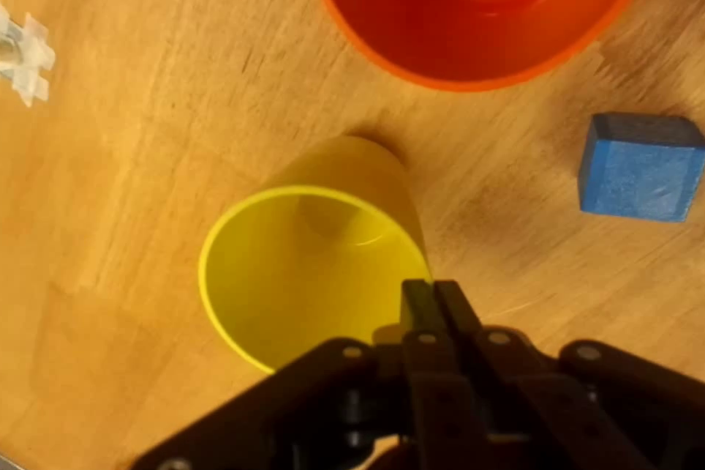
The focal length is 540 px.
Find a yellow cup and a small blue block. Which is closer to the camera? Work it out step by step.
Yellow cup: at (301, 267), depth ~ 22.5 cm
Small blue block: at (645, 172), depth ~ 18.2 cm
Compare the depths: 18.2 < 22.5
Closer to the camera: small blue block
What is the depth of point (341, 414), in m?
0.12
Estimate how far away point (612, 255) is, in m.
0.23
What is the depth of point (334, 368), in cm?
11.4
